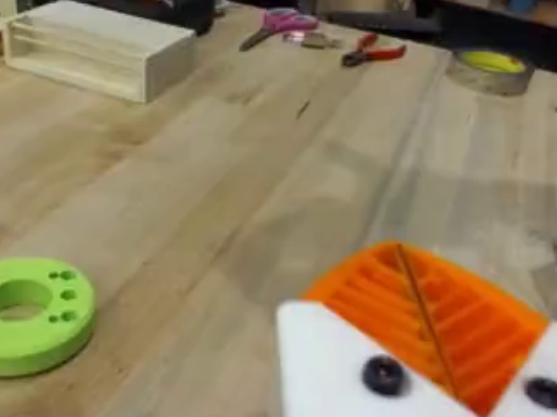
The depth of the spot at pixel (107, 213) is 483 mm.
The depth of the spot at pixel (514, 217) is 556 mm.
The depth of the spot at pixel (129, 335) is 378 mm.
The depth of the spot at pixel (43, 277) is 382 mm.
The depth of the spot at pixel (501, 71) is 798 mm.
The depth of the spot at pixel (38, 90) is 656 mm.
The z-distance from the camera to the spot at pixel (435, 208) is 550 mm.
